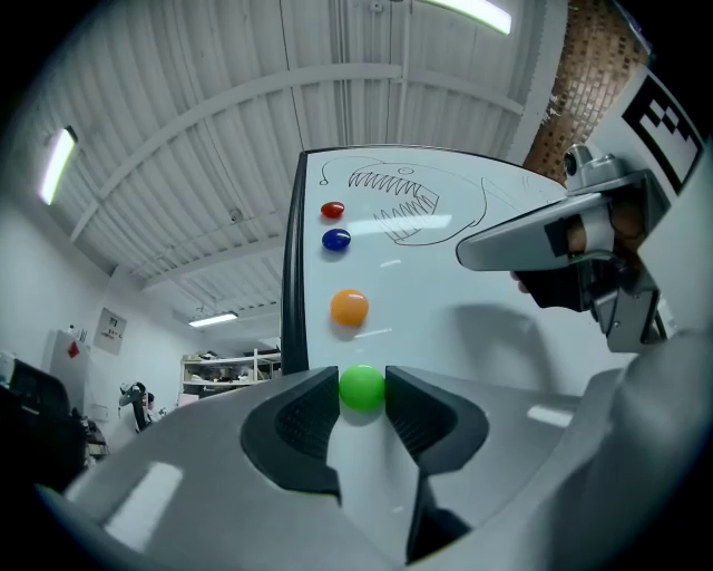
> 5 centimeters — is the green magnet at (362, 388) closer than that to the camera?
no
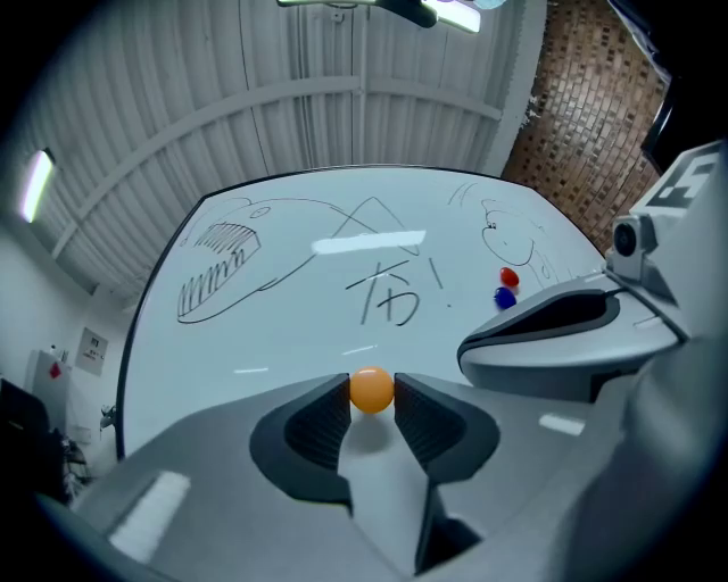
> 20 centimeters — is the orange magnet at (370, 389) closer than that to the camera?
yes
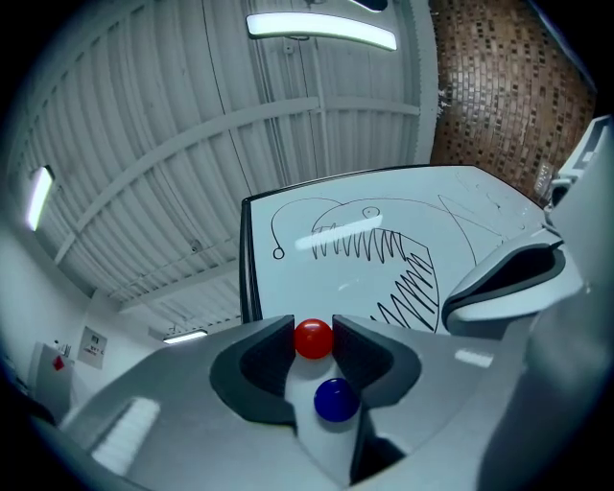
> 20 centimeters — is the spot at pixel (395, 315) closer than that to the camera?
yes
